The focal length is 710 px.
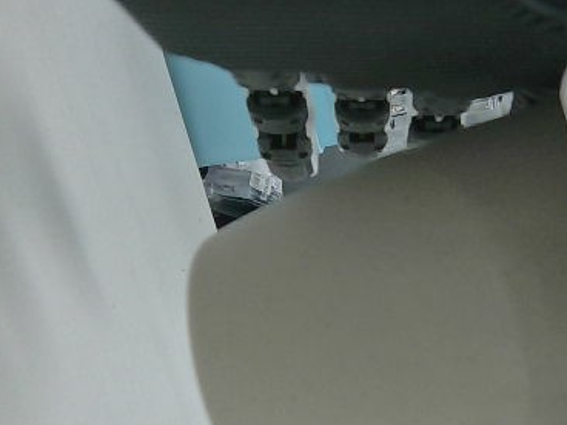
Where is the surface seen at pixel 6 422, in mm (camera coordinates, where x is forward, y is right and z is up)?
(247, -93, -71)

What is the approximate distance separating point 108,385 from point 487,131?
250mm

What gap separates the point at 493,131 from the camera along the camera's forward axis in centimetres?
11.4

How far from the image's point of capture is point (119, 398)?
0.327 m

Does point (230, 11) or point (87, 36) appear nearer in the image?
point (230, 11)

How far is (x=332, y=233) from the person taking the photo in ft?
0.386

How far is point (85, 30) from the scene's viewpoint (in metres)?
0.381

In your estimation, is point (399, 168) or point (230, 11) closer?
point (230, 11)

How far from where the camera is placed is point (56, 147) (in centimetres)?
32.3

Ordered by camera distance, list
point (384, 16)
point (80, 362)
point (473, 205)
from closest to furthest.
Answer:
1. point (384, 16)
2. point (473, 205)
3. point (80, 362)

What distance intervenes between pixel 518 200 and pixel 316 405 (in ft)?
0.152

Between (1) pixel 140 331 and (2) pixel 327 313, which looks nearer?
(2) pixel 327 313

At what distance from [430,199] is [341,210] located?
0.016m

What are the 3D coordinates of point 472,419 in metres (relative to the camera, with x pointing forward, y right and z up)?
(0.104, 0.028, -0.031)

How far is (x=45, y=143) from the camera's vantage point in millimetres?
315

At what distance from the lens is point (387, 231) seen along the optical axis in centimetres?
11.2

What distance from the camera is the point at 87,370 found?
1.003ft

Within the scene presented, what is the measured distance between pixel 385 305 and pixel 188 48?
0.155 ft

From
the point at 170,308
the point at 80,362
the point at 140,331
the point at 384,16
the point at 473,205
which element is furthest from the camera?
the point at 170,308

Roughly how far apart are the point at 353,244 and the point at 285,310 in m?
0.016

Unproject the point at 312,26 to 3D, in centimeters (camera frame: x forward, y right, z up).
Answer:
(8.4, 0.3, 2.1)

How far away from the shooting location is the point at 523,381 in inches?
3.91

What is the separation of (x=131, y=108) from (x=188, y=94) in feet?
0.308
